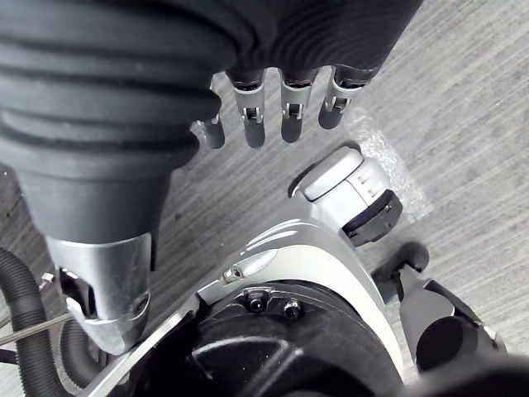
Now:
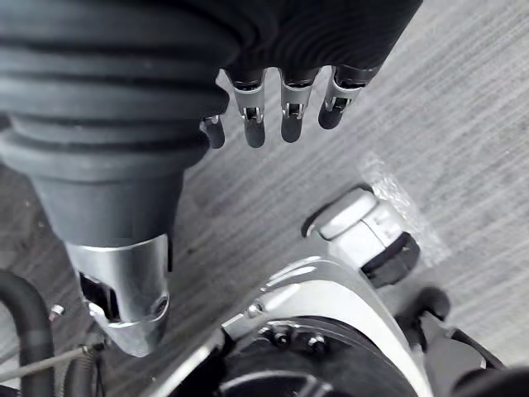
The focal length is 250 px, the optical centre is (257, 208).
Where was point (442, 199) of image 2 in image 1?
[429, 155]
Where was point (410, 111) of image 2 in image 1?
[401, 59]
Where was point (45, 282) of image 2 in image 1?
[37, 252]
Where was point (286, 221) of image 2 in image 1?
[272, 182]
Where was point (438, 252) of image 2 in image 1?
[421, 208]
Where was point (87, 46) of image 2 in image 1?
on the gripper
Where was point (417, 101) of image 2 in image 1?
[409, 48]
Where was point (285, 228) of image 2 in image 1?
[271, 190]
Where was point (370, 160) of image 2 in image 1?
[358, 116]
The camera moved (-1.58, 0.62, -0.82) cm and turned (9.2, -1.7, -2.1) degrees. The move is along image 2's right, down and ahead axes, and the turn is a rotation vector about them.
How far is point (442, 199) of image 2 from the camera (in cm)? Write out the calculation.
Match in image 1: (429, 155)
Lens distortion: small
Corrected for the turn = (429, 155) rotated by (-9.2, 1.7, 2.1) degrees = (438, 202)
Parallax in x = 438 − 442 = -4 px, too small to triangulate
Estimated depth ≈ 53.7 cm
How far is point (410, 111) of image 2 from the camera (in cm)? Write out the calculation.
Match in image 1: (401, 59)
Lens distortion: small
Corrected for the turn = (401, 59) rotated by (-9.2, 1.7, 2.1) degrees = (404, 112)
Parallax in x = 404 − 410 = -6 px, too small to triangulate
Estimated depth ≈ 55.2 cm
